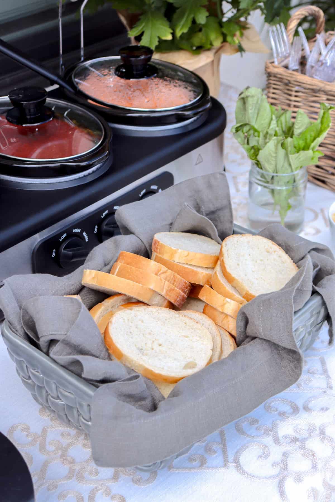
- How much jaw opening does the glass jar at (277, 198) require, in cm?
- Just about 9.2 cm.
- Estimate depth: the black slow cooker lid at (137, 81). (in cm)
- It's 118.2 cm away.
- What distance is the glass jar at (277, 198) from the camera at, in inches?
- 44.6 in, roughly.
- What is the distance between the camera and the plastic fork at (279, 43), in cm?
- About 133.3 cm.
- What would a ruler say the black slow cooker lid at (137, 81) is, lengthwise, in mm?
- Probably 193 mm.
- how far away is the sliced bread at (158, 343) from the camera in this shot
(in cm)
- About 89.9 cm.
